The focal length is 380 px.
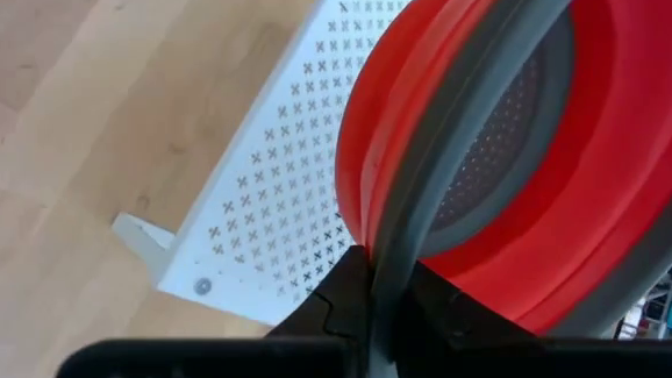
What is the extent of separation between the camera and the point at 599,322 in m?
0.174

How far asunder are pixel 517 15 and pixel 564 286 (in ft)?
0.512

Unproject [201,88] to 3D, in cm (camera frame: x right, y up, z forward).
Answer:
(-11.6, 8.6, 32.4)

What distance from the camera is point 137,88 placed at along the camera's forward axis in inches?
11.46

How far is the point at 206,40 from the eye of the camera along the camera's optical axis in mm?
319

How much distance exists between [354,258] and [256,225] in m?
0.141

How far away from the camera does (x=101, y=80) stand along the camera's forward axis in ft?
0.898

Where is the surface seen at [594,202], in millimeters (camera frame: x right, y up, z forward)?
(125, -7, 181)

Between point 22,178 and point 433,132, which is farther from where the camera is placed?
point 22,178

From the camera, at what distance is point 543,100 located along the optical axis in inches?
6.63

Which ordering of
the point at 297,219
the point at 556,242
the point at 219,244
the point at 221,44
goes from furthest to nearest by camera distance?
the point at 221,44, the point at 297,219, the point at 219,244, the point at 556,242

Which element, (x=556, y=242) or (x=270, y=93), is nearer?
(x=556, y=242)

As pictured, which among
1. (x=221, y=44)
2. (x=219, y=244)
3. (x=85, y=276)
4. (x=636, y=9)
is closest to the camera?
(x=636, y=9)

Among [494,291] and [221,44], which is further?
[221,44]

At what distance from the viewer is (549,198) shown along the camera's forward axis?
0.182 meters

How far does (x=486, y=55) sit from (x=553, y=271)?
14.9 cm

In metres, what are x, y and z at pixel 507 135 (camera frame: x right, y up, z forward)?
(0.077, 0.024, 0.169)

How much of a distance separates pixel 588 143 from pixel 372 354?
15.5 centimetres

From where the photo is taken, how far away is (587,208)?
18.1 cm

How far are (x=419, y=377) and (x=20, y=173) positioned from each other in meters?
0.298

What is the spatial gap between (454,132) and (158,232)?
293 mm

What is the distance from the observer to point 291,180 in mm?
236

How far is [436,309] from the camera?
0.066m
